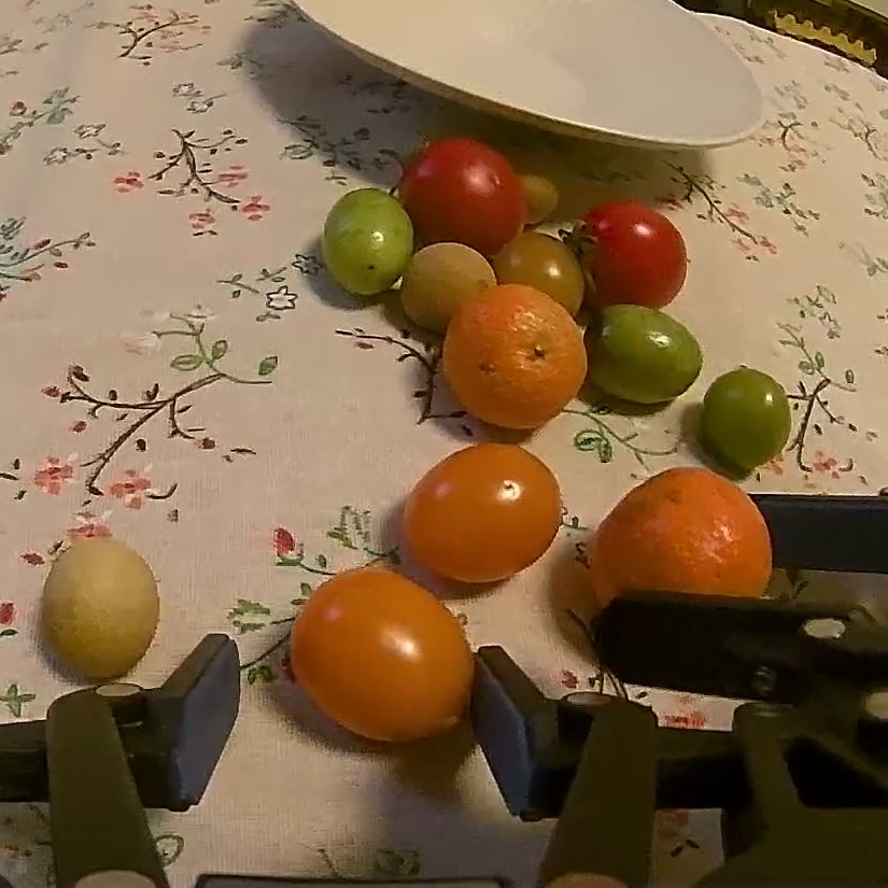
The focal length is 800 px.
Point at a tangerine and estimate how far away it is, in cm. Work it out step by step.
Pixel: (511, 348)
Edges: (477, 296), (550, 417)
Size in pixels = √((550 - 477)² + (417 - 296)²) = 141 px
Actual size ≈ 3.5 cm
Depth = focal length × actual size / size in pixels = 800 × 3.5 / 141 = 19.9 cm
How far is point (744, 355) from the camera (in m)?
0.23
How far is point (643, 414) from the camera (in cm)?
22.1
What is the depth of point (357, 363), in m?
0.22
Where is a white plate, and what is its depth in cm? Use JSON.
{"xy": [529, 32], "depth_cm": 33.6}
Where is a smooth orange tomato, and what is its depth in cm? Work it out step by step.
Pixel: (487, 508)
Edges: (405, 513), (560, 513)
Size in pixels = 560 - 405 = 155 px
Actual size ≈ 3.4 cm
Depth = focal length × actual size / size in pixels = 800 × 3.4 / 155 = 17.5 cm
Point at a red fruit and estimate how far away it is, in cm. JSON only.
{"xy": [463, 193], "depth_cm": 22.6}
